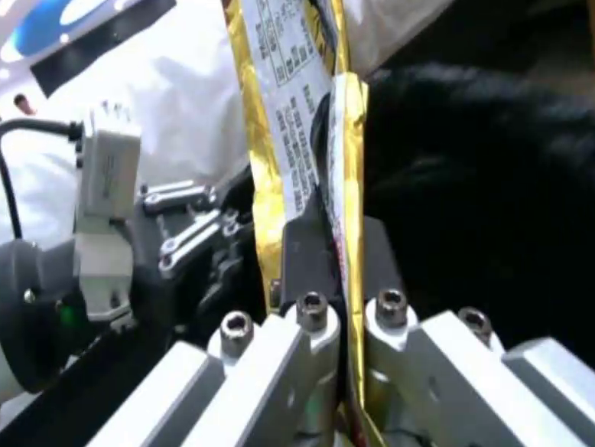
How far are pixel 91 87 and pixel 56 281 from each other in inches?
15.91

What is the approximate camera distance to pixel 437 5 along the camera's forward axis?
0.806m

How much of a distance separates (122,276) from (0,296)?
6.1 cm

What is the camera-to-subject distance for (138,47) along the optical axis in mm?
567

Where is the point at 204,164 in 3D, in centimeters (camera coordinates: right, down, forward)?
(-14.5, -6.9, 57.7)

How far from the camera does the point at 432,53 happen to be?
85.3cm

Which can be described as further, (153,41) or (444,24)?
(444,24)

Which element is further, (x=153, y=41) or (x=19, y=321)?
(x=153, y=41)

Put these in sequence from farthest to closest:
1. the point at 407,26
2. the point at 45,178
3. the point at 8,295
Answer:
the point at 407,26
the point at 45,178
the point at 8,295

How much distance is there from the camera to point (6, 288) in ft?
0.651

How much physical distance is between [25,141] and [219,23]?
0.304 m

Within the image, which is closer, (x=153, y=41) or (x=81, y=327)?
(x=81, y=327)

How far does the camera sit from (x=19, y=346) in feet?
0.655

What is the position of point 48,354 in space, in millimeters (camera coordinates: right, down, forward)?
(-142, 56, 211)

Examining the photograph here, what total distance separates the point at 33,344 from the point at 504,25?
1118 millimetres

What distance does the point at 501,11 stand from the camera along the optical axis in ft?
3.103

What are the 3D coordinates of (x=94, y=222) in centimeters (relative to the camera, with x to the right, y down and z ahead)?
(-11.8, -0.1, 21.3)

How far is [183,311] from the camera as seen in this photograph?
23.6 centimetres

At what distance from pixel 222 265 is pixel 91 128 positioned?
0.323 ft

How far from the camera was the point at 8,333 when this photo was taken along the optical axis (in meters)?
0.197

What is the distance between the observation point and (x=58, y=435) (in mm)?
566

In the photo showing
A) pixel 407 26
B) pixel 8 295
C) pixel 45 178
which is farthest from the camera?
pixel 407 26

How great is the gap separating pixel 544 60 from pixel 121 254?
140.8cm
